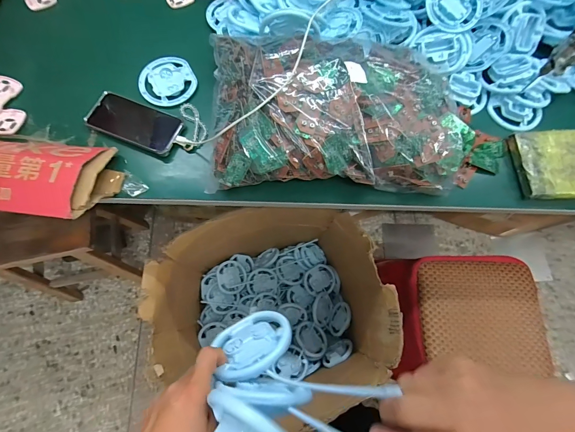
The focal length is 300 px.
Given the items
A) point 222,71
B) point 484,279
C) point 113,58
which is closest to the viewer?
point 222,71

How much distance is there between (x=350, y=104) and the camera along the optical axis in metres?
0.460

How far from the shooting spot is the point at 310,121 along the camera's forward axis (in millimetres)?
452

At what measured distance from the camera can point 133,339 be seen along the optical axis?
3.737ft

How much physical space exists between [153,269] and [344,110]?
498mm

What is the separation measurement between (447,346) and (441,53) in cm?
61.7

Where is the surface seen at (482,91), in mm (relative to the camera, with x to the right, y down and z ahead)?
(380, -242, 591)

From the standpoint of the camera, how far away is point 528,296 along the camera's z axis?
0.727m

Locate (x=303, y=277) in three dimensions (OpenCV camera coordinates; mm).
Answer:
(52, 206, 1006)

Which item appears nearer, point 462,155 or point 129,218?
point 462,155

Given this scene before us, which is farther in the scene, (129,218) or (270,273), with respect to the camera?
(129,218)

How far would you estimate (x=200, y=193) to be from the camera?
0.516 meters

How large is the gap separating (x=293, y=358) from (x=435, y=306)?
1.415ft

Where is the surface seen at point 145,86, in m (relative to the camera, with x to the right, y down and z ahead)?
(-0.268, -0.242, 0.568)

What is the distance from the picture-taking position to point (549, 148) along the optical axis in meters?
0.541

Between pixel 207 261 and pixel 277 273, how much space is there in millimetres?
249

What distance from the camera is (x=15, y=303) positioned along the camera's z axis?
3.798 feet

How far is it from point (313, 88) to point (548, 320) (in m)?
1.450

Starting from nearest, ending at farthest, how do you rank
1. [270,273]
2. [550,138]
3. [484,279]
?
[550,138] < [484,279] < [270,273]

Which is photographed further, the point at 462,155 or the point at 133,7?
the point at 133,7

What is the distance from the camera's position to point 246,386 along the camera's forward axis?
12.54 inches

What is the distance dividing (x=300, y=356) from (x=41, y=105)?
857mm

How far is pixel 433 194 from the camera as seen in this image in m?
0.515
